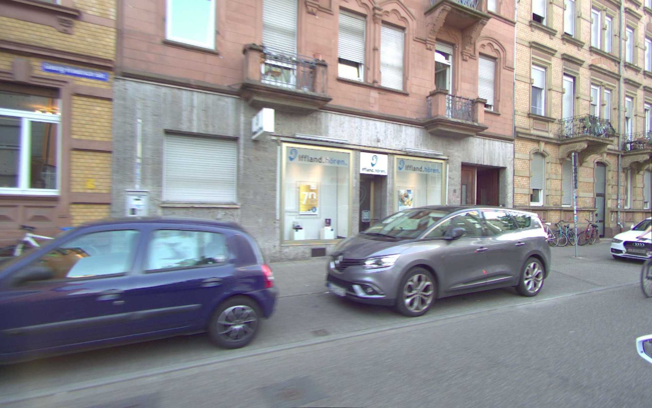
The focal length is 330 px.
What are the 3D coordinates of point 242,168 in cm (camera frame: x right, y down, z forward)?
(-217, -91, 843)

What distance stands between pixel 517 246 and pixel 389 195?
4718 millimetres

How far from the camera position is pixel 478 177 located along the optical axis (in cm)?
1409

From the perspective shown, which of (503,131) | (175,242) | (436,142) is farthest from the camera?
(503,131)

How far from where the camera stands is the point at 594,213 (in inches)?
662

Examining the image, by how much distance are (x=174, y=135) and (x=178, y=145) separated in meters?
0.24

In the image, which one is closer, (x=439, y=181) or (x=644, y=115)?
(x=439, y=181)

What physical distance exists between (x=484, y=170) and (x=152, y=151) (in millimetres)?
12173

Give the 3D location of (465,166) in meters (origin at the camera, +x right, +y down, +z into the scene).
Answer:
(5.15, -1.43, 12.57)

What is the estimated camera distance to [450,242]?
17.4ft

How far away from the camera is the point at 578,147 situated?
50.4 ft

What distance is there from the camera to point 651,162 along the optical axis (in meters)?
19.3

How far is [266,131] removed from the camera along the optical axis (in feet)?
25.0

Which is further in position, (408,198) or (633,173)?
(633,173)

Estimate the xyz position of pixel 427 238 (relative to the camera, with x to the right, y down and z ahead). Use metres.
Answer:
(1.56, 0.48, 5.28)

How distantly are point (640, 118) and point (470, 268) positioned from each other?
21669 millimetres

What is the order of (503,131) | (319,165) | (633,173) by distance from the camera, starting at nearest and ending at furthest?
(319,165) < (503,131) < (633,173)

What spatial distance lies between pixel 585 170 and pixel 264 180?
51.3 ft

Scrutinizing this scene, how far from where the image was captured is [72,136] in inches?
269

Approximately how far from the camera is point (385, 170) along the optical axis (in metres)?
10.4

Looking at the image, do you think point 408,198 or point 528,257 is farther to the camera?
point 408,198

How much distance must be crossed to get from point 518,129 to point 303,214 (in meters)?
9.71

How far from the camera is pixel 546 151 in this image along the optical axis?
14.4 metres
